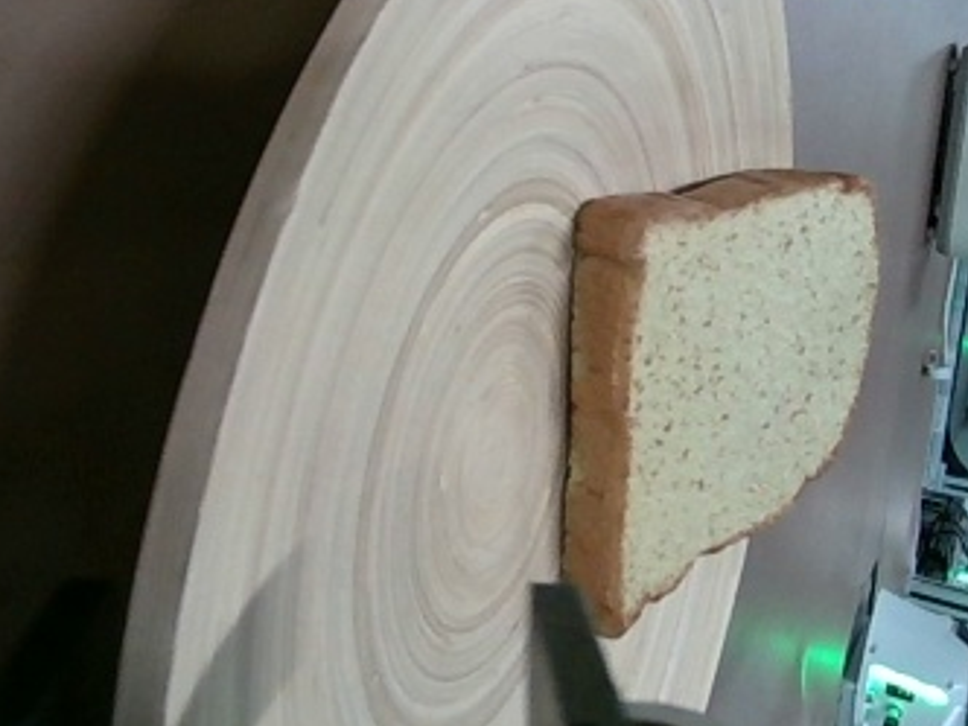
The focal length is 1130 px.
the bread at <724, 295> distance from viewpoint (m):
0.305
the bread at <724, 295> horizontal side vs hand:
right
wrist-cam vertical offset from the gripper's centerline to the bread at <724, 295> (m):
up 0.026
